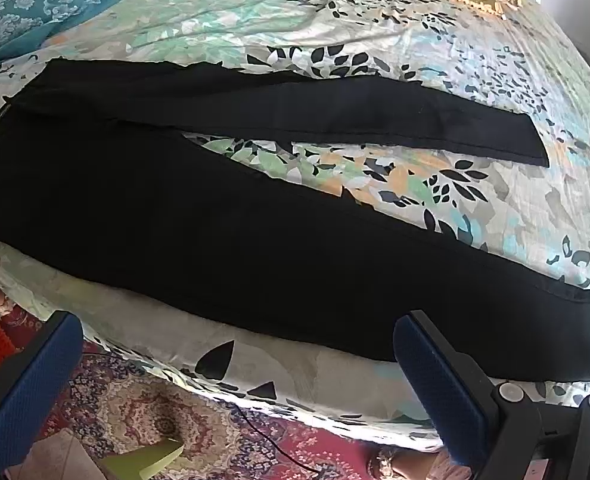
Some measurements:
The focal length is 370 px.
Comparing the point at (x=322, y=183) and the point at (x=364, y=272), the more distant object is the point at (x=322, y=183).
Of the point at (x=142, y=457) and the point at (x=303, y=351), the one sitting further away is the point at (x=142, y=457).
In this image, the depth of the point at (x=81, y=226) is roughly 34.9 centimeters.
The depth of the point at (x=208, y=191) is 39.5 centimeters.
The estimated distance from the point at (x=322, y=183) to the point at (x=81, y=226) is 28.2 centimeters.
